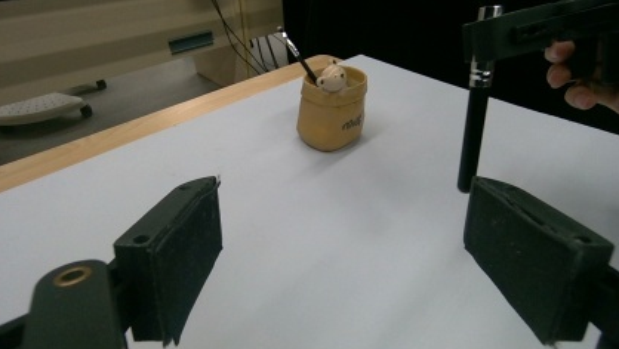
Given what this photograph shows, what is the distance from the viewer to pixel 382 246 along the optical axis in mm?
281

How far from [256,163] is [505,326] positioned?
0.276 m

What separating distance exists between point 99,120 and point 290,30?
105.8cm

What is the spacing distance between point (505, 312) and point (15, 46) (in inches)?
58.79

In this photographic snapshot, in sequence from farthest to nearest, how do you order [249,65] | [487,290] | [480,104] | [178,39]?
[249,65]
[178,39]
[487,290]
[480,104]

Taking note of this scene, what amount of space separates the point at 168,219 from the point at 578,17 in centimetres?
21.8

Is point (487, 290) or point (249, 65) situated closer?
point (487, 290)

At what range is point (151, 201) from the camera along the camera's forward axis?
0.323 metres

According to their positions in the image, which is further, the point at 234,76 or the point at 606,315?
the point at 234,76

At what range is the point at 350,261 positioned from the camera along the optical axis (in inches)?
10.59

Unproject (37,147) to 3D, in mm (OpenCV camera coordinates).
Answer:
(-1221, -123, 1434)

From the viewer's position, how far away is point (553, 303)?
6.6 cm

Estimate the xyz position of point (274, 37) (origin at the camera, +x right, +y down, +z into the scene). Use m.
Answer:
(-0.196, -0.772, 1.810)

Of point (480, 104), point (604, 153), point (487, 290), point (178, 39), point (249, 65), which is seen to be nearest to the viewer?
point (480, 104)

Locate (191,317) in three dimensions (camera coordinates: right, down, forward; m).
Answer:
(-0.085, 0.103, 0.231)

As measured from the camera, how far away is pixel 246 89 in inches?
22.35

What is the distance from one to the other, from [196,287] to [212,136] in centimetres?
35.5

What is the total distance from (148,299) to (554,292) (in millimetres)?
83

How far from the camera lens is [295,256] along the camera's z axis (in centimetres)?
27.2

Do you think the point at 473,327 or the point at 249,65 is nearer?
the point at 473,327

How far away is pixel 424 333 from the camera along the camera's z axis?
222 mm

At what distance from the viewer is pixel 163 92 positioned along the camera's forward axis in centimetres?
186.2

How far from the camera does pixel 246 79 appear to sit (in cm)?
173.1
